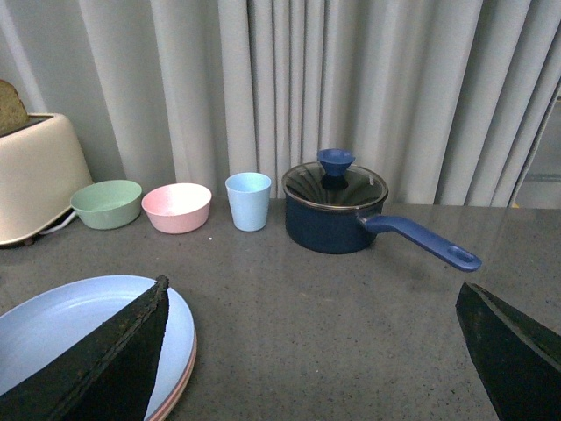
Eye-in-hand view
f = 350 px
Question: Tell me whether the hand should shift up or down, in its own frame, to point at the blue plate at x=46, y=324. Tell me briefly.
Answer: Shift down.

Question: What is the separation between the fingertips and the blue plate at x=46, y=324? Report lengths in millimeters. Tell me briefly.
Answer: I estimate 427 mm.

